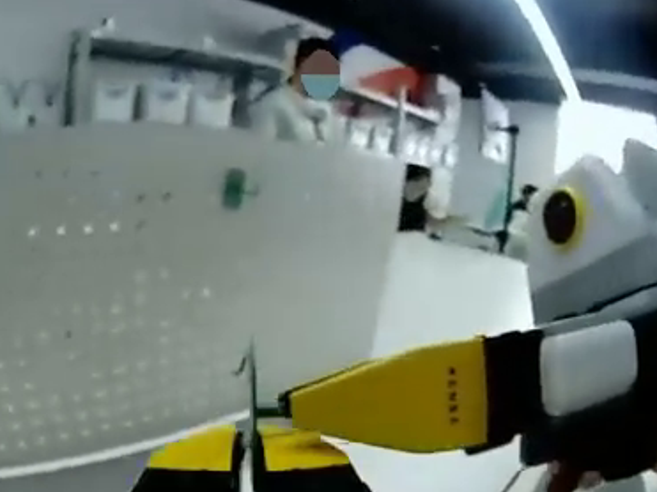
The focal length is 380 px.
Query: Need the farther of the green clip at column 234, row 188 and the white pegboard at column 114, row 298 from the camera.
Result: The green clip
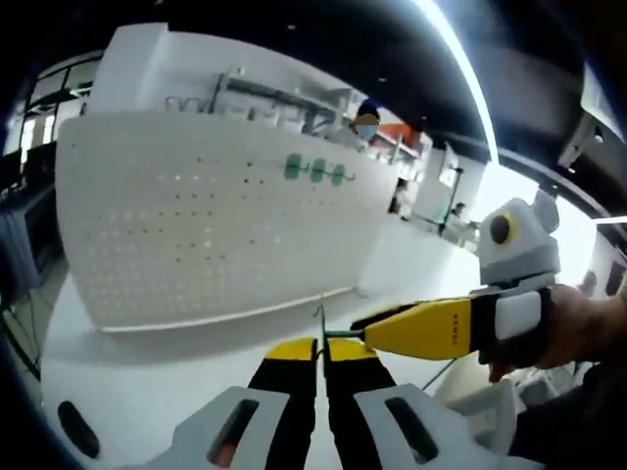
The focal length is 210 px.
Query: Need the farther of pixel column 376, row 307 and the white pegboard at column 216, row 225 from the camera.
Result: Pixel column 376, row 307
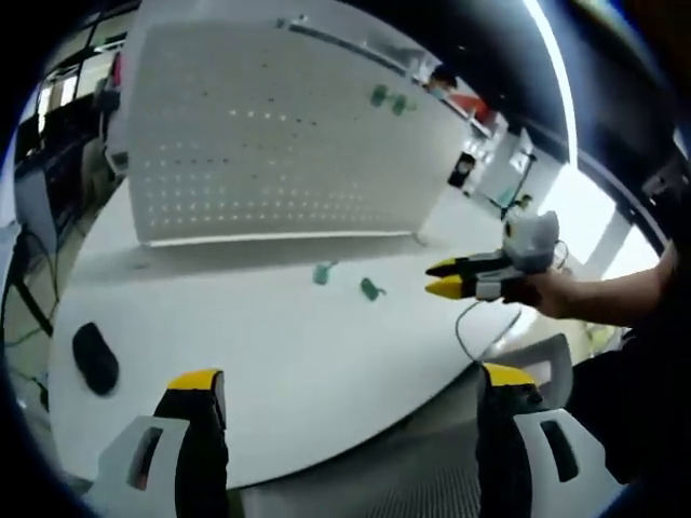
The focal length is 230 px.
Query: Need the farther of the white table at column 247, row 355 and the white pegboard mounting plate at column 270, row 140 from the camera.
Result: The white pegboard mounting plate
